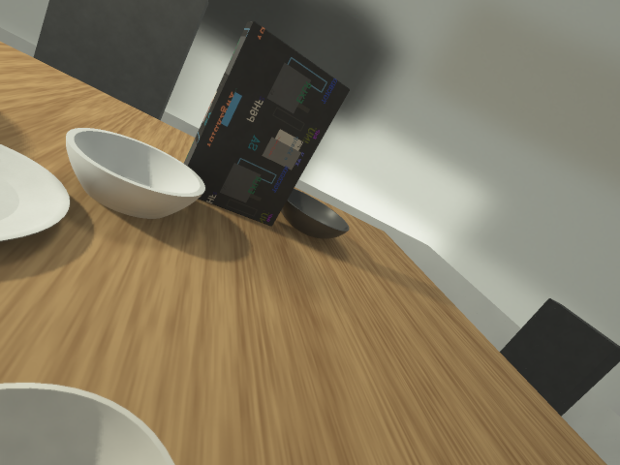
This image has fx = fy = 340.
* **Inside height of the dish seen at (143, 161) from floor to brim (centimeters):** 2.9 centimeters
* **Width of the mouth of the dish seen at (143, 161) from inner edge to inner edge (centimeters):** 9.5 centimeters
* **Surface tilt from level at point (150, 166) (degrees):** 60°
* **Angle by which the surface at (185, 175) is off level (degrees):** 69°
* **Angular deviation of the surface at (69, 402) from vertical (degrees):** 6°
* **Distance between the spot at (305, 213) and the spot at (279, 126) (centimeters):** 10.8 centimeters
